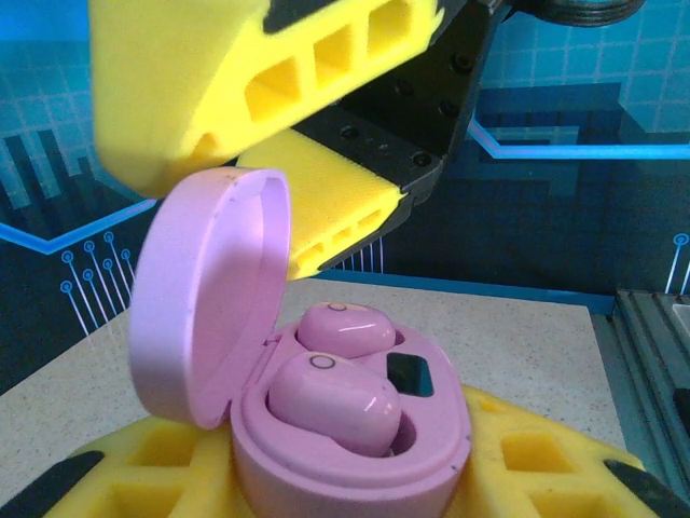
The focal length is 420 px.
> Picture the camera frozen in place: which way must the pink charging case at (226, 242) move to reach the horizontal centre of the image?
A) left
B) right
B
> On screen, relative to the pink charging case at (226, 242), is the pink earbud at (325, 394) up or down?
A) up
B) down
B
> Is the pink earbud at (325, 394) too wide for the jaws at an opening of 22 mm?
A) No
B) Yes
A
